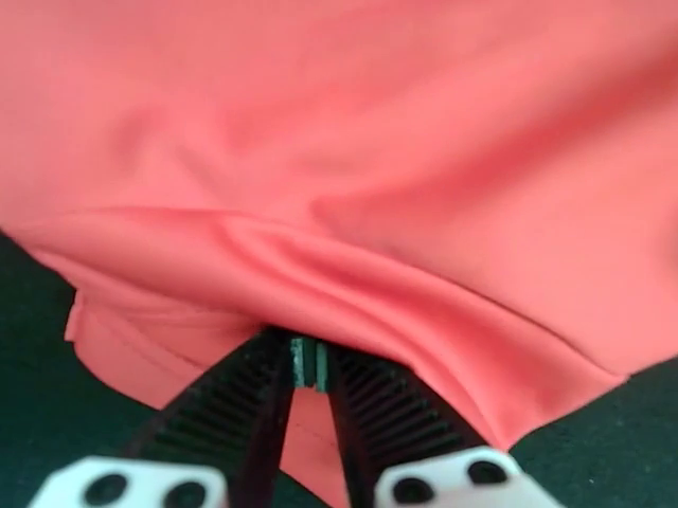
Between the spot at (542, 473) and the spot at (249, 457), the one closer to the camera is the spot at (249, 457).
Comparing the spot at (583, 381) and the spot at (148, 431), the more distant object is the spot at (583, 381).
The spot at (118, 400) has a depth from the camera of 15 centimetres.
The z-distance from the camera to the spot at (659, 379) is 13 centimetres.
